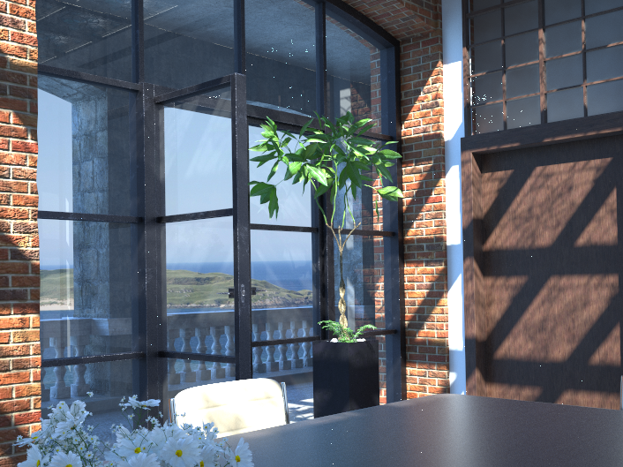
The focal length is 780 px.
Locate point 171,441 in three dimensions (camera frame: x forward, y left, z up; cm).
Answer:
(105, 19, -28)

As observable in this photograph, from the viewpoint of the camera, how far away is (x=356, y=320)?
6.35 meters

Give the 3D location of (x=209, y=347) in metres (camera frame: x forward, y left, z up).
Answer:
(4.52, 0.59, -0.66)

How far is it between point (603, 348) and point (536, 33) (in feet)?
7.84

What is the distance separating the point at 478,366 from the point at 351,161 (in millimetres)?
1994

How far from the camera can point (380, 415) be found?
275 cm

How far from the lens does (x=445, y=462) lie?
202cm

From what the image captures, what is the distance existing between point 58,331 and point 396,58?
3.84 meters

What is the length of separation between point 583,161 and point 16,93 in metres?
3.99

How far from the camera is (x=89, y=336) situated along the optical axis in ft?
14.9

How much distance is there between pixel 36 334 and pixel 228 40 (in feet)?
8.58

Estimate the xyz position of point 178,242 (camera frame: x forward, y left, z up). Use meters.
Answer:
(4.74, 0.81, -0.05)

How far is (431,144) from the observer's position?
6.60m

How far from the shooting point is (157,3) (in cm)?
505

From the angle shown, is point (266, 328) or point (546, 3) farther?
point (546, 3)

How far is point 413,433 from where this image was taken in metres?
2.42

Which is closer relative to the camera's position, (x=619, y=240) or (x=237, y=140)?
(x=237, y=140)

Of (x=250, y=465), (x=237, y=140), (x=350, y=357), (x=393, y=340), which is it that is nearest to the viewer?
(x=250, y=465)

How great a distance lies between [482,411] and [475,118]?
392 cm

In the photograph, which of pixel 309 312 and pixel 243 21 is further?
pixel 309 312

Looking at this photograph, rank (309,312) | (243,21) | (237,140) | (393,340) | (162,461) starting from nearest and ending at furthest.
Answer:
(162,461), (237,140), (243,21), (309,312), (393,340)

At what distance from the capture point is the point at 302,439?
7.69 feet

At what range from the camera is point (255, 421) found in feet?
9.42
